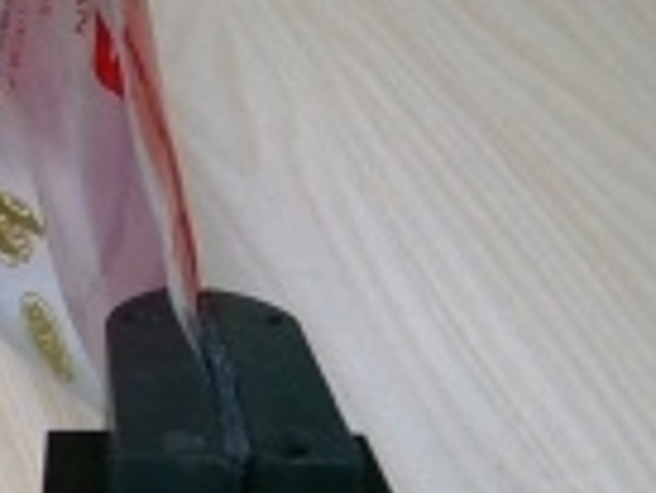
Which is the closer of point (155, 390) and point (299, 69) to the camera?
point (155, 390)

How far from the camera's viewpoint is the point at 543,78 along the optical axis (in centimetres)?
39.2

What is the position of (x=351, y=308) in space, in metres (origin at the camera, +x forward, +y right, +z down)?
(0.327, 0.006, 0.019)

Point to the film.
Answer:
[16, 45]

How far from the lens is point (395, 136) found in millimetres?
367

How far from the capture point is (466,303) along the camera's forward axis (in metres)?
0.335

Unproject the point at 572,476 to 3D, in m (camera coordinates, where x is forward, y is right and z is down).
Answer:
(0.310, 0.067, 0.065)

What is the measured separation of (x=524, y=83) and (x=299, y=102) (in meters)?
0.080

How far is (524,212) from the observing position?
14.10 inches

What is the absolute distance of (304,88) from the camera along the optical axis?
372 mm

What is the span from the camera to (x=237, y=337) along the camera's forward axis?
0.341 ft

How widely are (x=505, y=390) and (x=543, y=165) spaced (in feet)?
0.285

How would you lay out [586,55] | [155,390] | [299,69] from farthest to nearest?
1. [586,55]
2. [299,69]
3. [155,390]

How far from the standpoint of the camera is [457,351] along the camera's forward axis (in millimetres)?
325

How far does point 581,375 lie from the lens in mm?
328

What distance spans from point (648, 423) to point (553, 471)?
0.112 feet

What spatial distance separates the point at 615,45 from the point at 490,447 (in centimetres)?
17.0

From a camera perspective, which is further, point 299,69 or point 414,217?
point 299,69
